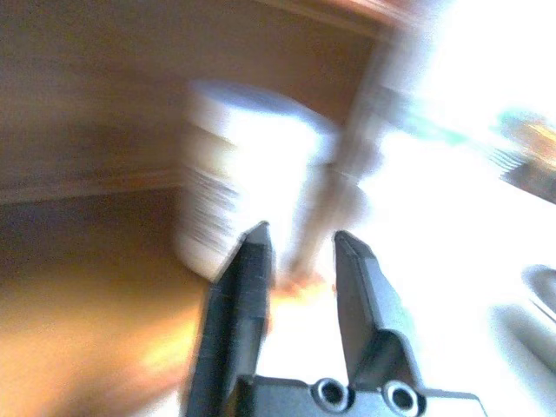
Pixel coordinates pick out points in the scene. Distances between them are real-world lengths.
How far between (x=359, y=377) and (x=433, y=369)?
19 millimetres

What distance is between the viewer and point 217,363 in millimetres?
68

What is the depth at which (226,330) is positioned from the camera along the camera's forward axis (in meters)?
0.072

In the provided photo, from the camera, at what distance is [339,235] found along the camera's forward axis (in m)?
0.114

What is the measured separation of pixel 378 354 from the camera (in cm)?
7.6

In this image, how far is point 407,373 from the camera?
2.84 inches

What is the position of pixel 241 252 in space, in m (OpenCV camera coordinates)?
(-0.010, 0.012, 0.094)

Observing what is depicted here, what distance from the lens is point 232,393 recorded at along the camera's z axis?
0.199 ft

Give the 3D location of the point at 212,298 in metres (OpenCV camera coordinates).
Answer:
(-0.015, 0.021, 0.081)

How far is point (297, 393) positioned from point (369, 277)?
0.123ft

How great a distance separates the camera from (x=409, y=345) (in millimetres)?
74

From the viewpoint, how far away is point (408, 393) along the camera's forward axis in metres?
0.064

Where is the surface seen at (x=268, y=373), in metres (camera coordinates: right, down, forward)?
(-0.005, 0.083, 0.171)

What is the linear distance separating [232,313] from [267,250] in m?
0.024

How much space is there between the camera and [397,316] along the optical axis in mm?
79
